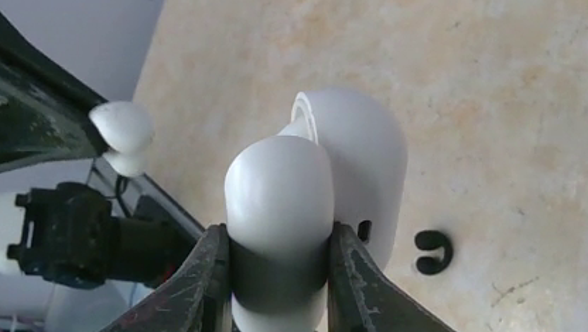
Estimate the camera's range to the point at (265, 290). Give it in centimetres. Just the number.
13.5
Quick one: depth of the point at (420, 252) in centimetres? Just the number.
37.8
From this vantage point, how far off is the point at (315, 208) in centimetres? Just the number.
12.6
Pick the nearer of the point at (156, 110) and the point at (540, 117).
point at (540, 117)
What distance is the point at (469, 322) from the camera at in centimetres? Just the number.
34.0
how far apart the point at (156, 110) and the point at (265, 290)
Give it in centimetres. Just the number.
64.8
